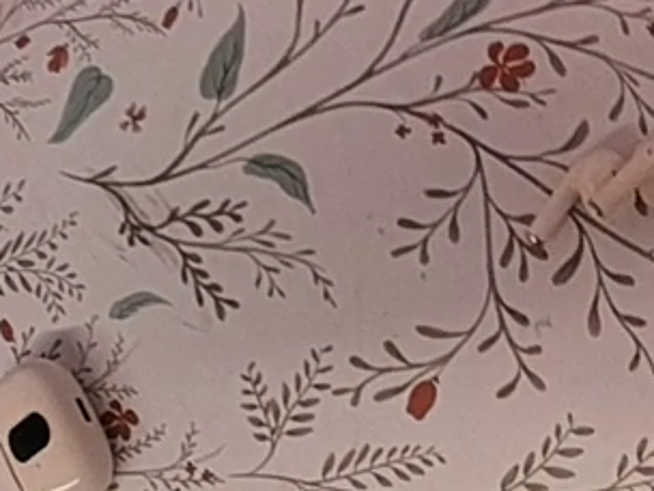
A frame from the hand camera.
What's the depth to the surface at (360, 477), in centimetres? 19.8 centimetres from the camera.
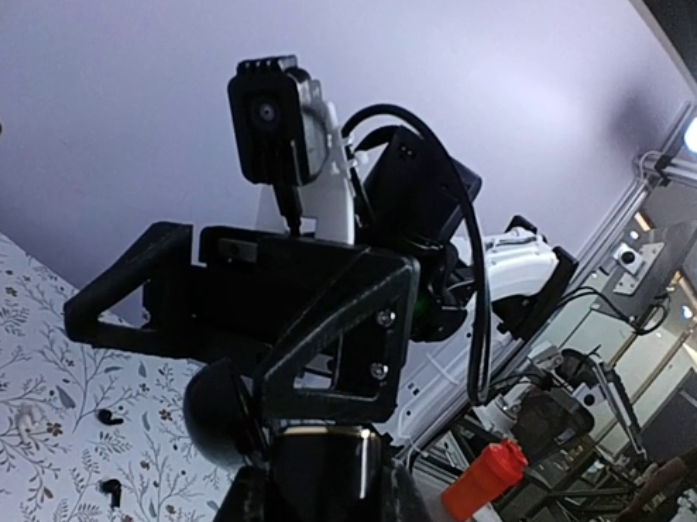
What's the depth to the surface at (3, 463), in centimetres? 31.6 centimetres from the camera.
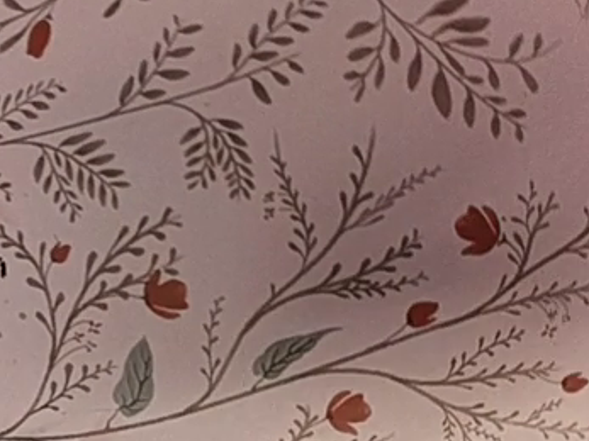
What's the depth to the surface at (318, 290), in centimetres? 14.3 centimetres from the camera.
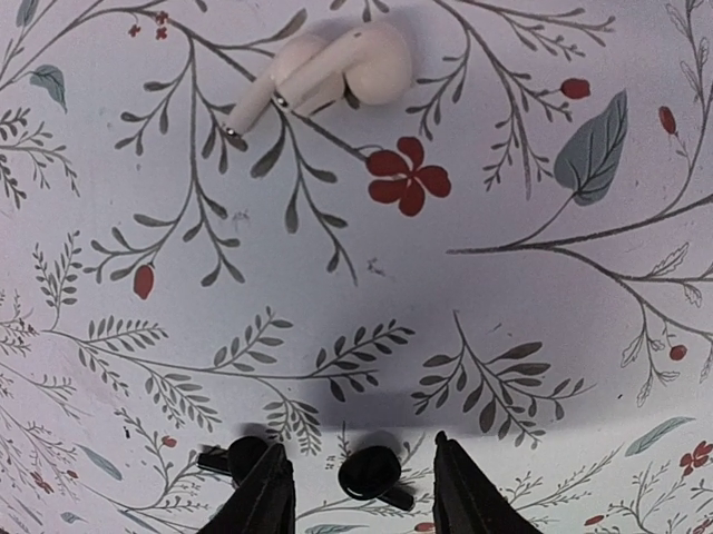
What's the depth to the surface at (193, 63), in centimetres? 8.4 centimetres from the camera.
